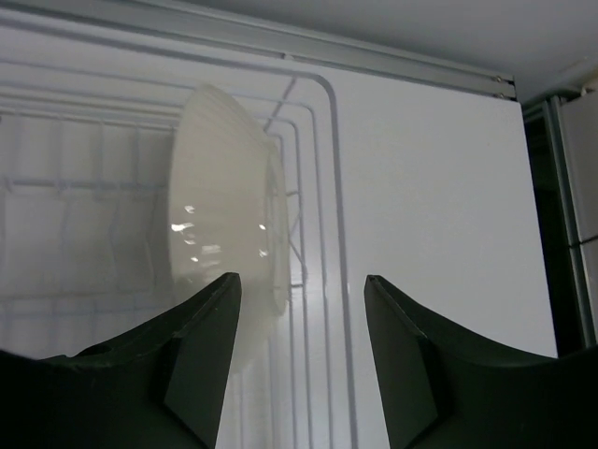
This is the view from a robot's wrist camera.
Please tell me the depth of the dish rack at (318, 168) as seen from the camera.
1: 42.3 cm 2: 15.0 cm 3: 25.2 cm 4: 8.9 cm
1
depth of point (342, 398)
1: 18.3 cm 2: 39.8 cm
2
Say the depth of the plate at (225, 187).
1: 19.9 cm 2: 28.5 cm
1
